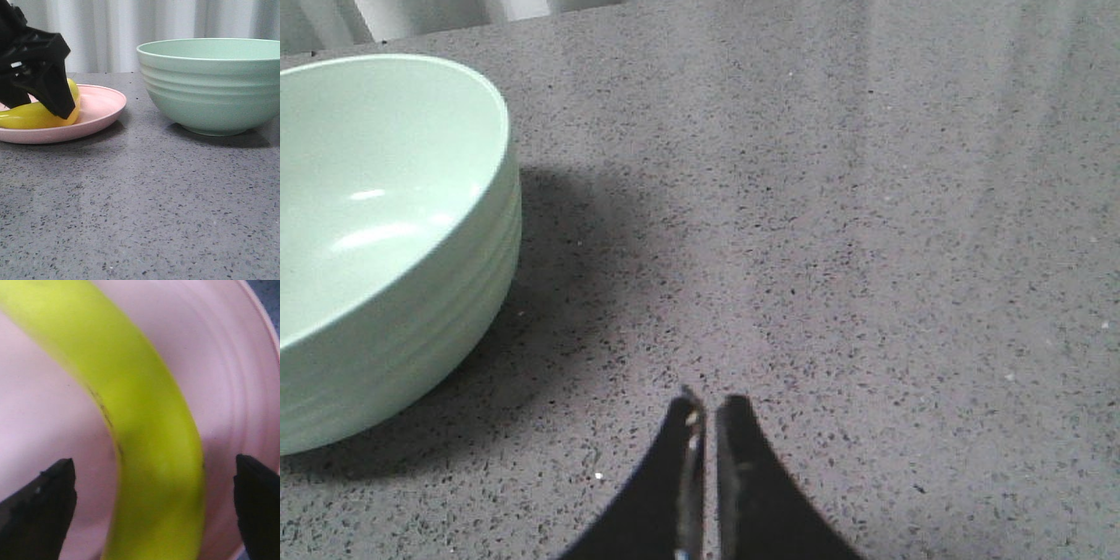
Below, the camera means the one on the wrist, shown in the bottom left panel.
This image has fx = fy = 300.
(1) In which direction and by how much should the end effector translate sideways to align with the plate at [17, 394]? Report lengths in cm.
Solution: Left 6.6 cm
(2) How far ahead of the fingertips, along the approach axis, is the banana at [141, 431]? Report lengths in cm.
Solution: About 1.7 cm
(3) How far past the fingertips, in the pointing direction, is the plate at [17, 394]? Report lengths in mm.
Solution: About 47 mm
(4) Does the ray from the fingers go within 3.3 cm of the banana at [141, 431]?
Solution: Yes
